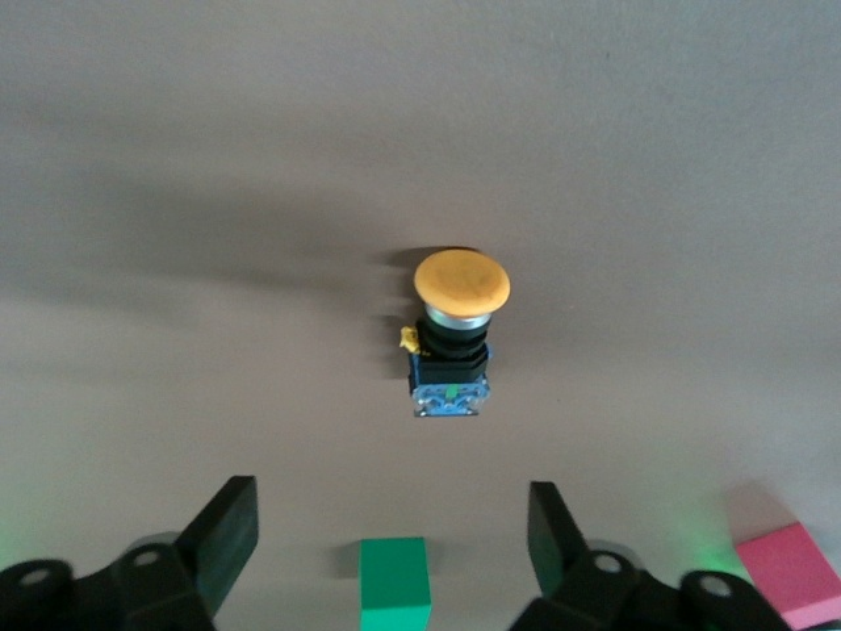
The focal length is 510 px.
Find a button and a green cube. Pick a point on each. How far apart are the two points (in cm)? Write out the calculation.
Button: pixel (454, 330), depth: about 21.0 cm
Green cube: pixel (394, 579), depth: about 35.9 cm
Offset across the image: about 18.2 cm
Depth offset = 35.9 - 21.0 = 14.9 cm
Distance = sqrt(offset across the image^2 + depth offset^2) = sqrt(18.2^2 + 14.9^2) = 23.5 cm
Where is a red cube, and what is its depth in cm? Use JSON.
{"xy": [793, 571], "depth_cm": 42.3}
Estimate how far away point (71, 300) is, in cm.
21.5
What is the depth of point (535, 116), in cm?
18.4
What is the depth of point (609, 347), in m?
0.268
